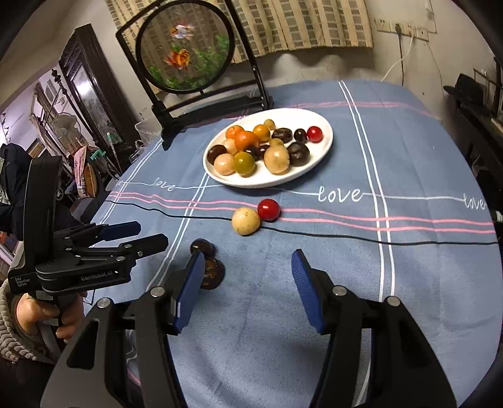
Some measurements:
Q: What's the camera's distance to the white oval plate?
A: 15.7 inches.
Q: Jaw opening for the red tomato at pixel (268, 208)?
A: 1.2 inches.
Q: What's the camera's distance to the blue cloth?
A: 6.5 inches.
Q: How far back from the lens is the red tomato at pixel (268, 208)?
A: 10.1 inches.
